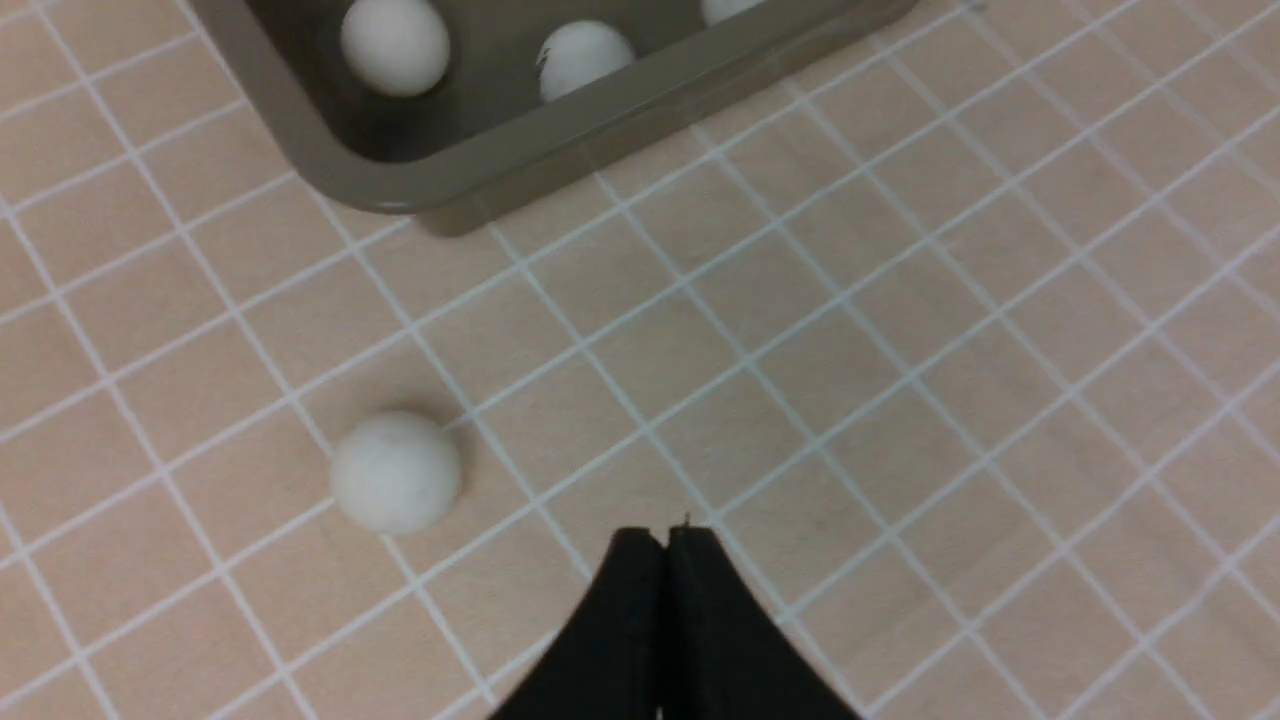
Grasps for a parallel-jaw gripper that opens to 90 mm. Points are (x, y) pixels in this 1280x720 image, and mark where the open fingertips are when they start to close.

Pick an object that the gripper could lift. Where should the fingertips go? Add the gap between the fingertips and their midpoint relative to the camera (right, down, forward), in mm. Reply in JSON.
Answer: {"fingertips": [[313, 532], [486, 446]], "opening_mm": 61, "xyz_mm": [-80, 39, 299]}

